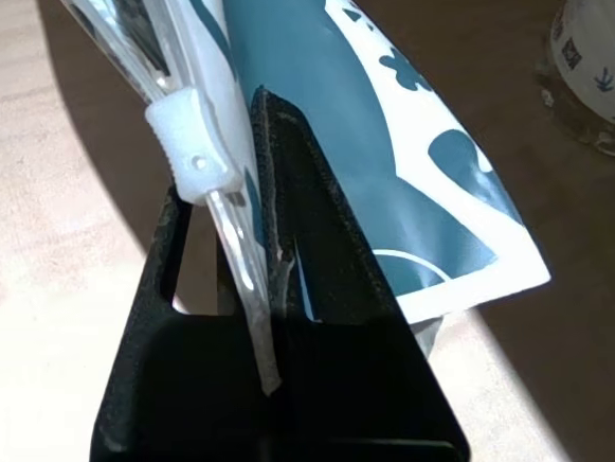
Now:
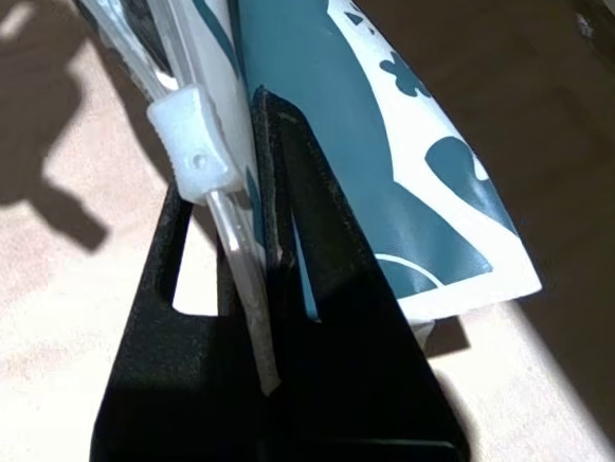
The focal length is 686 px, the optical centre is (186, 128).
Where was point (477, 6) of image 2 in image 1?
[459, 75]
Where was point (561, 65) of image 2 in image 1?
[527, 129]
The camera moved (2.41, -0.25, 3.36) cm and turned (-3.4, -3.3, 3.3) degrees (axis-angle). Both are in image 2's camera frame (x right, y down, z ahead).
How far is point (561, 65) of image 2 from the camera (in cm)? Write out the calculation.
In image 1: (527, 129)
Lens distortion: small
Without the rotation = (527, 129) rotated by (3.4, 3.3, -3.3) degrees = (577, 66)
Disparity in x = 577 - 561 = 16 px
Pixels from centre = 577 - 186 = 391 px
Depth = (focal length * move right - pixels from centre * move ahead) / disparity = (686 * 2.41 - 391 * 3.36) / 16 = (1653.26 - 1313.76) / 16 = 339.5 / 16 = 21.2 cm
